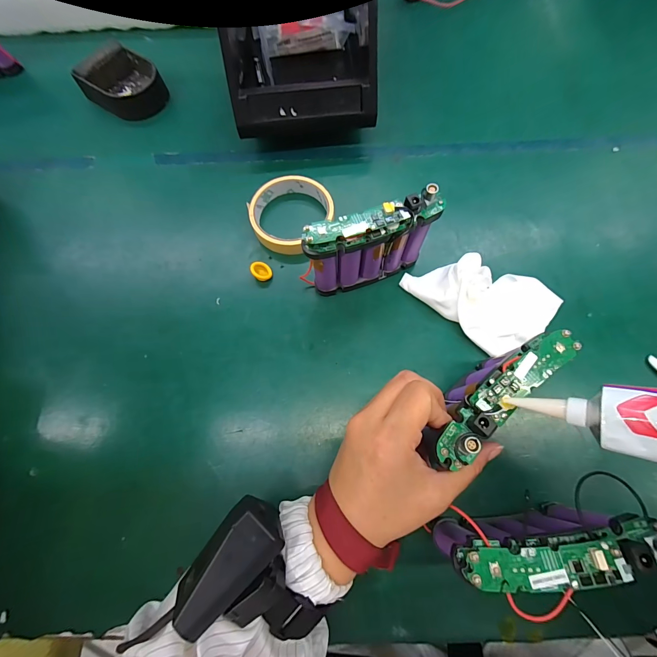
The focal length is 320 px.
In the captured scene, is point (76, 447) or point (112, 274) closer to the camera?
point (76, 447)

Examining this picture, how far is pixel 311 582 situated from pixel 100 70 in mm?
592

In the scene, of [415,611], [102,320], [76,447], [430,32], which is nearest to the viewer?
[415,611]

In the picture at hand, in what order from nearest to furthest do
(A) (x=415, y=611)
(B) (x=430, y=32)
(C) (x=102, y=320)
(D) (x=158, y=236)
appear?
(A) (x=415, y=611), (C) (x=102, y=320), (D) (x=158, y=236), (B) (x=430, y=32)

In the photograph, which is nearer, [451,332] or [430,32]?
[451,332]

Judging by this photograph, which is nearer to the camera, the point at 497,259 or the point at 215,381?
the point at 215,381

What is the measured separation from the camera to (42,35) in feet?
1.54

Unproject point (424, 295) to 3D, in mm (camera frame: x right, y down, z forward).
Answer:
(93, -32, 309)

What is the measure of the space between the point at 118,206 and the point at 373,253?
304 millimetres

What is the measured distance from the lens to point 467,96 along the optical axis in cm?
40.5

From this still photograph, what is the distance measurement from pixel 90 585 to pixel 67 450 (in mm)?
109

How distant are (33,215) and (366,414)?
0.44 m

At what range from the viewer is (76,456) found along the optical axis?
28.1 centimetres

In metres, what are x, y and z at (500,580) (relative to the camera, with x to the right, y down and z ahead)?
(0.090, 0.131, 0.167)

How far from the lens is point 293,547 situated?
0.20 metres

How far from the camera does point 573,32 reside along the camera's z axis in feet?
1.40

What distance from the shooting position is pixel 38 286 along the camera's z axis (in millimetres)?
331

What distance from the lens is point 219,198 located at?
373 millimetres

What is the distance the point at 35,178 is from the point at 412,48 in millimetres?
509

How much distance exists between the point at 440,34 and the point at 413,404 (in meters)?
0.53

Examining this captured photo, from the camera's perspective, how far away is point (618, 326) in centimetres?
30.3

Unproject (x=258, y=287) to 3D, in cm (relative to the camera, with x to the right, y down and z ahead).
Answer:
(-7.2, -4.3, 33.4)

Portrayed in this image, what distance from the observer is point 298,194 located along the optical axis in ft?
1.21
